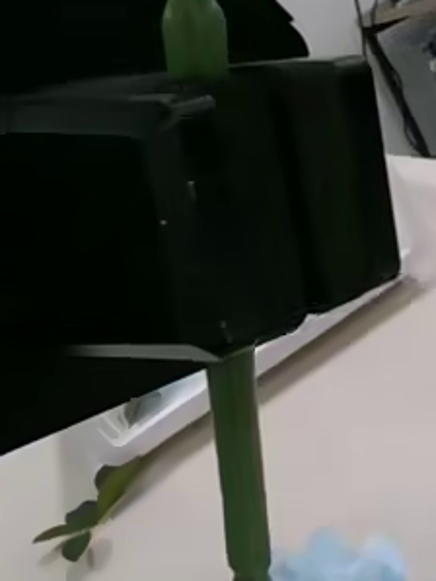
From the camera's viewpoint, the closer of point (12, 379) and point (215, 541) is point (12, 379).
The estimated distance from point (339, 351) to point (409, 541) is 26 cm.
The image puts point (30, 498) at a depth of 78 cm.
